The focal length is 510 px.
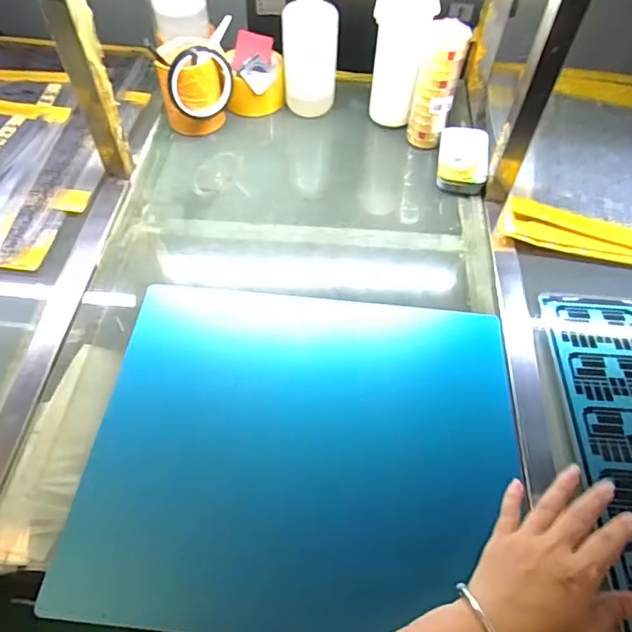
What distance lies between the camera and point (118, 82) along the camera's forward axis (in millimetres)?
823

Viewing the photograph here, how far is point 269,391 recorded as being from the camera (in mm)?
563

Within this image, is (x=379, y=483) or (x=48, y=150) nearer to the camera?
(x=379, y=483)

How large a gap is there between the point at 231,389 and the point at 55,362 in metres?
0.181

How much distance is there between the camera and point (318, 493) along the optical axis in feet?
1.706

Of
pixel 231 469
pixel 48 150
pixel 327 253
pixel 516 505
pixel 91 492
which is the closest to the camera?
pixel 516 505

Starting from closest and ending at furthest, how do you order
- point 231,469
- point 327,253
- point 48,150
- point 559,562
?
point 559,562, point 231,469, point 327,253, point 48,150

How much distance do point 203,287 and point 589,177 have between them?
0.533 meters

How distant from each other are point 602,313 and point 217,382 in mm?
432

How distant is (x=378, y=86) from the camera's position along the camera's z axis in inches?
28.17

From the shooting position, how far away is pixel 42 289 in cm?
57.7

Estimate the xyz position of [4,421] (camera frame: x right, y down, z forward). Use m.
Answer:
(-0.295, 0.100, 0.487)

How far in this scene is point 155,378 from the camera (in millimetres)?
534

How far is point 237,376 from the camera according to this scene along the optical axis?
0.564m

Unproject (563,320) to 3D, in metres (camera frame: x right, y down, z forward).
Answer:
(0.274, 0.005, 0.570)

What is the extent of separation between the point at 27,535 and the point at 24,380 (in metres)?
0.151

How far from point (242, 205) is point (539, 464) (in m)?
0.454

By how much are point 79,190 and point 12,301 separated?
177mm

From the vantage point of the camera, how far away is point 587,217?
63.5cm

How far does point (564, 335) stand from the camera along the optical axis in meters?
0.557

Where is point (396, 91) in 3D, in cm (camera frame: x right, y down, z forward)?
(11.0, -30.5, 70.0)

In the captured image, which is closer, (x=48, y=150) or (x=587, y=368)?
(x=587, y=368)

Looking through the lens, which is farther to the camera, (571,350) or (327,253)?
(327,253)
